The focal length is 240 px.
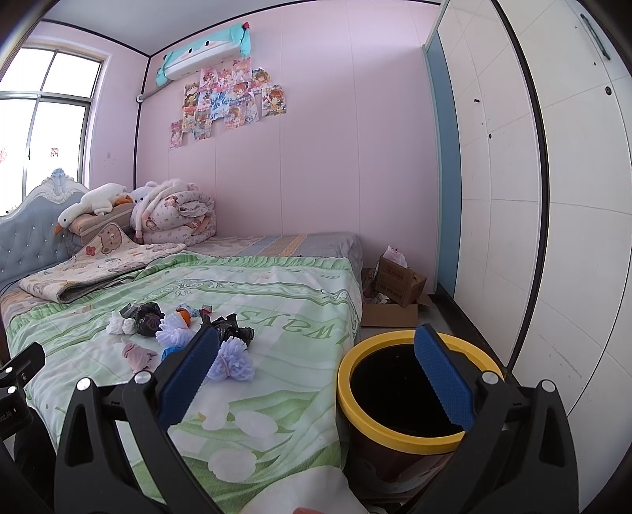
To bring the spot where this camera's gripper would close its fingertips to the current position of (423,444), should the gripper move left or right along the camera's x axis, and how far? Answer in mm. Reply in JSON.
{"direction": "right", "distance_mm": 115}

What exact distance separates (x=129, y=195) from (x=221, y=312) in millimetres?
2029

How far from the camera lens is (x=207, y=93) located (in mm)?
1710

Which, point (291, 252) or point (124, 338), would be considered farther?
point (291, 252)

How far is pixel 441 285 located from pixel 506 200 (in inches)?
39.20

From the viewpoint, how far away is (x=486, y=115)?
77.6 centimetres

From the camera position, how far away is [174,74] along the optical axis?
5.239 ft

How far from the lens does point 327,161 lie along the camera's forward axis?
1.710 meters

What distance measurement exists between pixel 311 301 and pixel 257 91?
1.891 m

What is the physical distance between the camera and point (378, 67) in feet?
4.745

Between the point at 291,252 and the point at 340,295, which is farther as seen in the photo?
the point at 291,252

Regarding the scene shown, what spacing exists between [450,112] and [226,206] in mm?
1864

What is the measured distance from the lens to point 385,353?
1.391 feet

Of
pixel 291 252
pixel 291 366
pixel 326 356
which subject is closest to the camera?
pixel 291 366

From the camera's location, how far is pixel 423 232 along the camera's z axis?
1.699m

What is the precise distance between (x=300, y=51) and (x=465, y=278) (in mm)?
2128

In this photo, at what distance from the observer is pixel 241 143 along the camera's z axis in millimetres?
1782

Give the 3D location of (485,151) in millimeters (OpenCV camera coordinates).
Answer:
(788, -494, 861)

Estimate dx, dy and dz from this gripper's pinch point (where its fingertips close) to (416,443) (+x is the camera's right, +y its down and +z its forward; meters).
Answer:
(0.108, 0.169, 0.063)

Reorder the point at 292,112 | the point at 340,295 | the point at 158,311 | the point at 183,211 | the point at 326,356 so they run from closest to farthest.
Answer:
the point at 326,356 < the point at 158,311 < the point at 340,295 < the point at 183,211 < the point at 292,112

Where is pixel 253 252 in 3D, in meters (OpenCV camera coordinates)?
(-0.343, -0.021, 1.261)

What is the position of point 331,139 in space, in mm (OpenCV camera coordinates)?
(105, -873, 1664)

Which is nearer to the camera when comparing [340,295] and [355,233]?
[340,295]

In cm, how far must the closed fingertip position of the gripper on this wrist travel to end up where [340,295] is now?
51.2

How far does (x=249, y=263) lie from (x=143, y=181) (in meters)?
2.085

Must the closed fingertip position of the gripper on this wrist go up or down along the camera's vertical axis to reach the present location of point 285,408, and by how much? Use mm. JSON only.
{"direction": "down", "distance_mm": 154}

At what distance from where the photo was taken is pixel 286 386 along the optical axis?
0.991 feet
